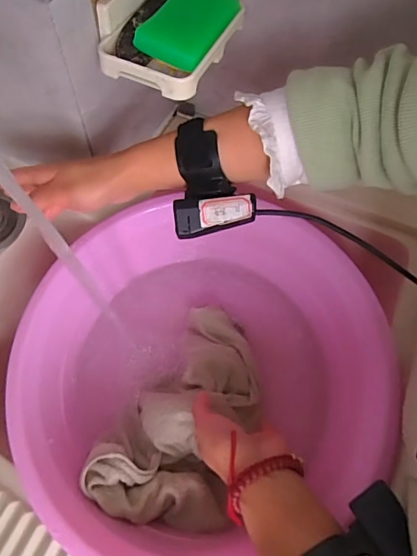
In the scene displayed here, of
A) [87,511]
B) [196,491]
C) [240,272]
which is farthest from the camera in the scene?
[240,272]

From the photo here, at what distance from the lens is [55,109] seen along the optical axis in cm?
38.9

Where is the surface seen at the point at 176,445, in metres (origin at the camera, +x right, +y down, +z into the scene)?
(-0.033, 0.154, 0.472)

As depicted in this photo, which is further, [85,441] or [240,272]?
[240,272]

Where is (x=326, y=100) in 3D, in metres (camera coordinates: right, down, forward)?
(0.085, -0.131, 0.311)

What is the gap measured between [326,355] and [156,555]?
239mm

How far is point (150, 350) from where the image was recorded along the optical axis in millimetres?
525

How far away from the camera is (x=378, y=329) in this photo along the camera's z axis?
18.78 inches

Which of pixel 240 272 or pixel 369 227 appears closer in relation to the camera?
pixel 369 227

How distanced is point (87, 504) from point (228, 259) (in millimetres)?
295

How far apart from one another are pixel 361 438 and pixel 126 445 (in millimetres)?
223

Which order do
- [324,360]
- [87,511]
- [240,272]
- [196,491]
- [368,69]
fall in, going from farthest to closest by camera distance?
1. [240,272]
2. [324,360]
3. [196,491]
4. [87,511]
5. [368,69]

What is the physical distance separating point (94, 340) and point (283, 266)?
9.18 inches

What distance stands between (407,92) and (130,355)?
1.295 ft

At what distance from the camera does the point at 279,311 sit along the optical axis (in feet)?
1.816

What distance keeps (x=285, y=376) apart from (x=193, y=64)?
35.1 centimetres

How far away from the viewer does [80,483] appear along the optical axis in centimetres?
43.2

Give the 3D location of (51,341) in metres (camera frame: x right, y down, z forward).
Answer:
(-0.166, 0.061, 0.481)

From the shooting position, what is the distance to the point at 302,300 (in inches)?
20.87

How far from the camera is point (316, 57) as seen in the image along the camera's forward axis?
42.5 cm

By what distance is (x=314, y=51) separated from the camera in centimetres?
41.9

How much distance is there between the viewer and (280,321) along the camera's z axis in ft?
1.807

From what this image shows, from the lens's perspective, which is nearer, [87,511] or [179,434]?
[87,511]
